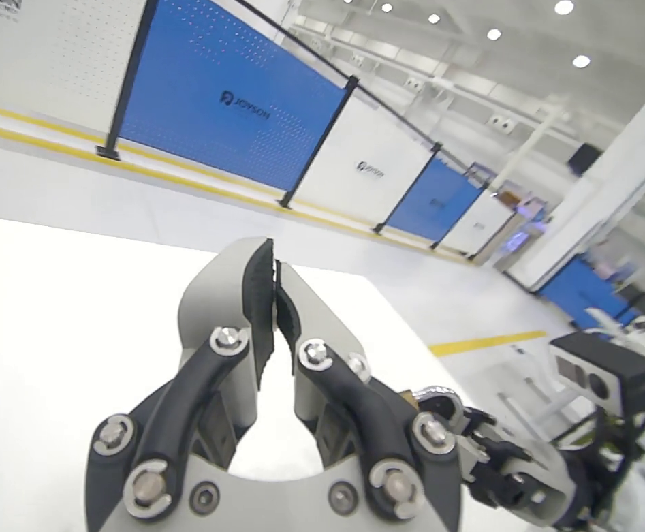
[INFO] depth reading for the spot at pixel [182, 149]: 2.1 meters
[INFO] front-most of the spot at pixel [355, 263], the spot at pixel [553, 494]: The spot at pixel [553, 494]
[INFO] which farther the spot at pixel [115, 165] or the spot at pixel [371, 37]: The spot at pixel [371, 37]
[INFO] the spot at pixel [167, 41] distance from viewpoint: 1.7 meters
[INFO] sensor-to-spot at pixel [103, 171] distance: 1.7 meters
